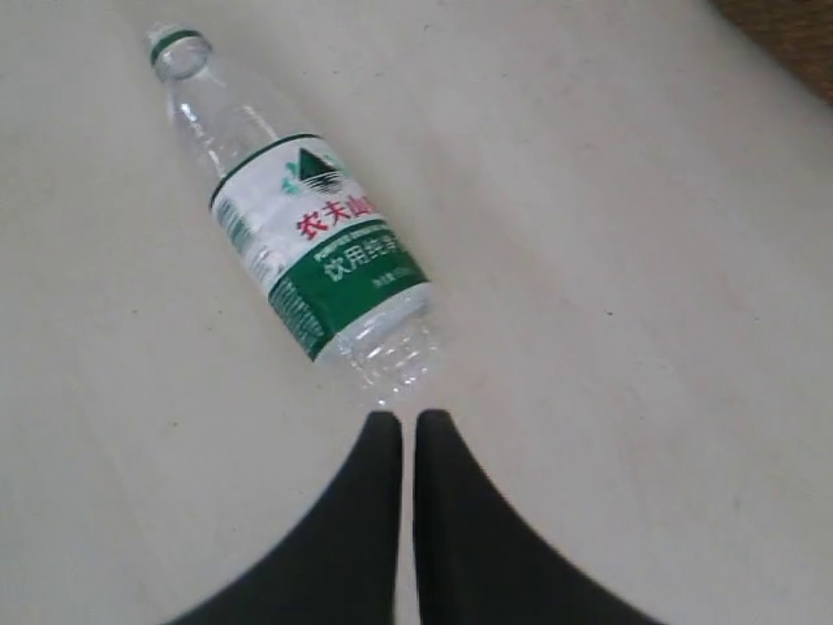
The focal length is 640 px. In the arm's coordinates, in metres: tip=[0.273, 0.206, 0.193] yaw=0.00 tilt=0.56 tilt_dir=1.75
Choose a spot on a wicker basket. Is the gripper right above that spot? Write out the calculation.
Wicker basket: pixel (781, 27)
Where the gripper would land: (447, 429)
Error right in the image: about 0.164 m
Error up in the image: about 0.197 m
Image right, in the arm's axes = (cos(yaw), sin(yaw)) = (cos(0.00), sin(0.00)) = (1.000, 0.000)
Image up, in the arm's axes = (-sin(yaw), cos(yaw)) = (0.000, 1.000)
Move = error right * image right + error up * image up = 0.164 * (1.000, 0.000) + 0.197 * (0.000, 1.000) = (0.164, 0.197) m
New position = tip + move = (0.273, 0.206) + (0.164, 0.197) = (0.437, 0.403) m
Distance to move = sqrt(0.164^2 + 0.197^2) = 0.256 m
Lined up (within 0.02 m)? 0.256 >= 0.02, so no
